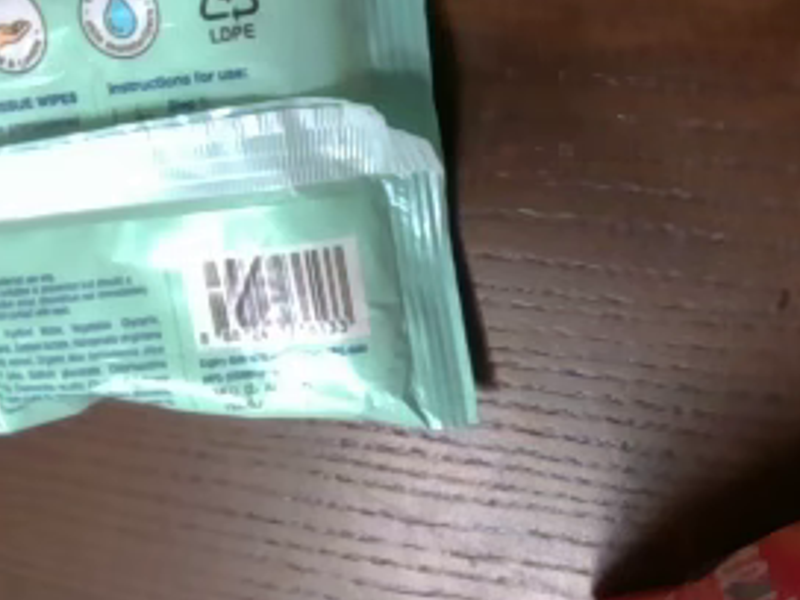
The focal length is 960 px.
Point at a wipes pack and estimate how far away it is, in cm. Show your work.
Position in the image: (189, 260)
Edge pixels: (113, 128), (128, 398)
Size in the image = √((128 − 113)² + (398 − 128)²) = 270 px
True size ≈ 4.4 cm
Depth = focal length × true size ÷ size in the image = 960 × 4.4 ÷ 270 = 15.6 cm
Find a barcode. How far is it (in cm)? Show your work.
Position in the image: (280, 295)
Edge pixels: (195, 310), (361, 288)
Size in the image = √((361 − 195)² + (310 − 288)²) = 167 px
True size ≈ 2.8 cm
Depth = focal length × true size ÷ size in the image = 960 × 2.8 ÷ 167 = 16.1 cm
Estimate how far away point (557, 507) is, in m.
0.170
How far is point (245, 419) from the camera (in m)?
0.181
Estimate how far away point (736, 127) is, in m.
0.143
